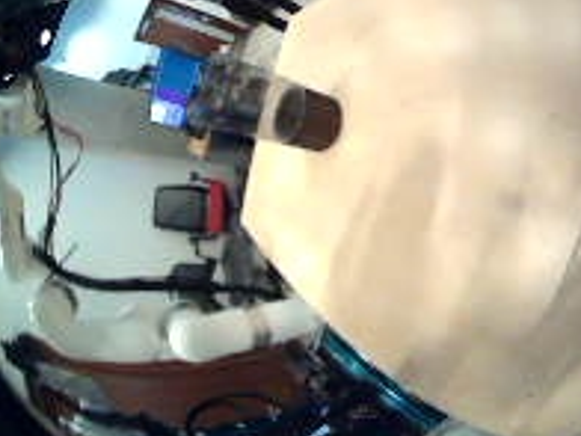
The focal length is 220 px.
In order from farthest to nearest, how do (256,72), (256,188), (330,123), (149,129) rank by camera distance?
(149,129), (256,188), (330,123), (256,72)

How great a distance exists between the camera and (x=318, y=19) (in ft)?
1.42

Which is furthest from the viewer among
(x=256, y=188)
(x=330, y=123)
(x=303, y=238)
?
(x=256, y=188)

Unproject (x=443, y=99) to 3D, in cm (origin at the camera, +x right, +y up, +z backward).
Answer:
(19.8, 14.2, -21.4)

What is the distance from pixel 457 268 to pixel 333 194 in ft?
0.80

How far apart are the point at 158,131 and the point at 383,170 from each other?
109.98 inches

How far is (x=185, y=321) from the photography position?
434mm

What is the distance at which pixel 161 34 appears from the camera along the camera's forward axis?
9.110 feet

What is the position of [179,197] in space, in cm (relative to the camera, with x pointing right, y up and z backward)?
(-112.0, 15.2, -218.4)

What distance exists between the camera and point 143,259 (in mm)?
1885

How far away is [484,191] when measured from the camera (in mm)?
192

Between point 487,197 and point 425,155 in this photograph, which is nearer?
point 487,197

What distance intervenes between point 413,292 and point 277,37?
3.01 m

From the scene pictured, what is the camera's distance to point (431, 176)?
247 mm

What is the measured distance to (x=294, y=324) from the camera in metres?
0.52

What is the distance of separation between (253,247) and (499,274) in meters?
2.28

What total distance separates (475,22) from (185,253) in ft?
7.96

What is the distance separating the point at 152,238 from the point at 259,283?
3.549 ft

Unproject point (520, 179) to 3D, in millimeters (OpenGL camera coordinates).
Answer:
(235, 18, -155)

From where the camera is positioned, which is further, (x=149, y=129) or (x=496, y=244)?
(x=149, y=129)

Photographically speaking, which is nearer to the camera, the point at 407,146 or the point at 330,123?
the point at 407,146

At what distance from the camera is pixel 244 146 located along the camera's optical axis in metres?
2.57

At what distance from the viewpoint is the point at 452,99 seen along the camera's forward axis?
204 millimetres
